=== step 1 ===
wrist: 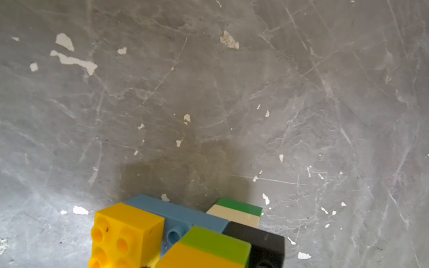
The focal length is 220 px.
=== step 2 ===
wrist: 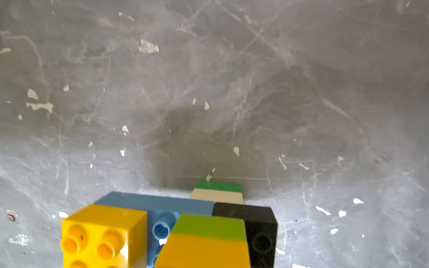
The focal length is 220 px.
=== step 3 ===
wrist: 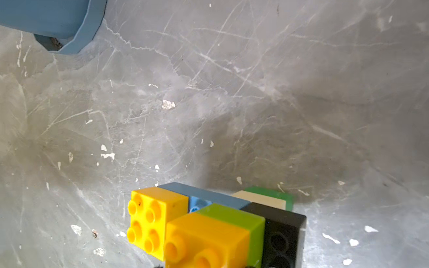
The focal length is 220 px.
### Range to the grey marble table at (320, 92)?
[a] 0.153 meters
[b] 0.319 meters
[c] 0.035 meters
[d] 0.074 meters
[a] 0.153 meters

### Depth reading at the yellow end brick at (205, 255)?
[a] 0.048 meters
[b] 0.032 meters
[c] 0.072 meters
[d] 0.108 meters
[c] 0.072 meters

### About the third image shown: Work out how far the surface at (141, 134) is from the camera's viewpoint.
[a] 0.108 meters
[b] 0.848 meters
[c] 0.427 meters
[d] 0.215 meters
[d] 0.215 meters

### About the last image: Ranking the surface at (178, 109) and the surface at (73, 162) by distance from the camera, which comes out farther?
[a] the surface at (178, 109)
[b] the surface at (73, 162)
[b] the surface at (73, 162)

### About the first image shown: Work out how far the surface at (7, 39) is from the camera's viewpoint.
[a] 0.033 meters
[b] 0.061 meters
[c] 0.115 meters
[c] 0.115 meters

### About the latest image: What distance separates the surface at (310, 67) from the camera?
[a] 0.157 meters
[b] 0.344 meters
[a] 0.157 meters

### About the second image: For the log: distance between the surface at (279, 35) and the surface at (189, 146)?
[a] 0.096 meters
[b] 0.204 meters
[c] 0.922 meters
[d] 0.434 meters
[a] 0.096 meters

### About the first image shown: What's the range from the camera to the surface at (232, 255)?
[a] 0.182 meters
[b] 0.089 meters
[b] 0.089 meters

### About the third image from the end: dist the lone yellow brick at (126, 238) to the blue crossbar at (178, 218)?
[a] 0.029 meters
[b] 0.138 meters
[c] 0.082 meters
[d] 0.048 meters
[a] 0.029 meters

